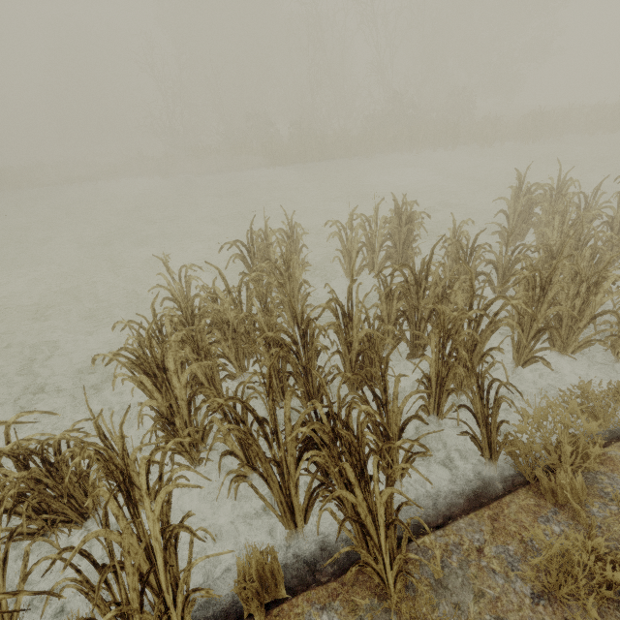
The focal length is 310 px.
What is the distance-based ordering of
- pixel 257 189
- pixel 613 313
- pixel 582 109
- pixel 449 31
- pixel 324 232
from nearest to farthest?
pixel 613 313
pixel 324 232
pixel 257 189
pixel 582 109
pixel 449 31

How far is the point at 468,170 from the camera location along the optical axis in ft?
53.2

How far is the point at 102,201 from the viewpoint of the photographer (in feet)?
64.5

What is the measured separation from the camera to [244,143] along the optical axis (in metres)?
23.5

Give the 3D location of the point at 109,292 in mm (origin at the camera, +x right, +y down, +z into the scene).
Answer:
(-5546, -497, 8594)

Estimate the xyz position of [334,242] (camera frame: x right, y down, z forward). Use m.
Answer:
(0.78, -2.12, 9.77)

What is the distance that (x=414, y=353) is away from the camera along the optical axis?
4777mm

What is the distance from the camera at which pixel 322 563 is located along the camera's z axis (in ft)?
8.91

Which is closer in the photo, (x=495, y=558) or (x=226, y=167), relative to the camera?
(x=495, y=558)

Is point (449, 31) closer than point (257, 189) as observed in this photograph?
No

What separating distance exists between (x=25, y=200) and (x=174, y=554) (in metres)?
31.0

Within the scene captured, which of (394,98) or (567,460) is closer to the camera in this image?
(567,460)

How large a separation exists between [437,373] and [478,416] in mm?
567

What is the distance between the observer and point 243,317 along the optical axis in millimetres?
4375

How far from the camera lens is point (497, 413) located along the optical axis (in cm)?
307

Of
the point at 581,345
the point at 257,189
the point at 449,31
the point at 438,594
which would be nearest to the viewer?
the point at 438,594

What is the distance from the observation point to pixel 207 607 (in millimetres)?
2572

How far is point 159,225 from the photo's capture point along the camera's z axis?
44.8 ft

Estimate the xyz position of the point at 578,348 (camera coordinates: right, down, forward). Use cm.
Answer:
(370, 53, 427)

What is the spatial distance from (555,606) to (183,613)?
102 inches

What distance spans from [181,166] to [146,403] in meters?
29.1
